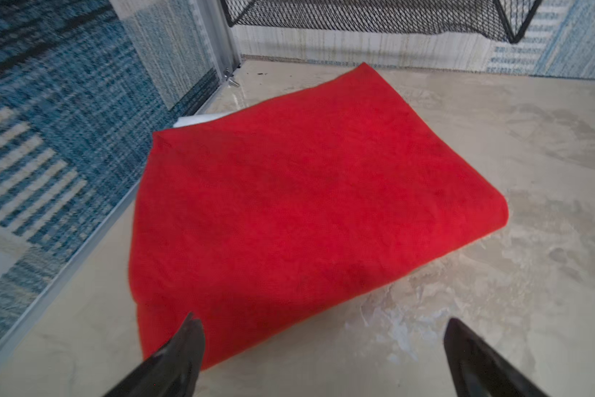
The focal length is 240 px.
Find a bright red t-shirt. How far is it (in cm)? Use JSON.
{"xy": [309, 198], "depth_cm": 17.2}
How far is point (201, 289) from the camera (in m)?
0.141
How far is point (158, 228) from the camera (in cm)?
16.0
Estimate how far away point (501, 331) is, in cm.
16.1
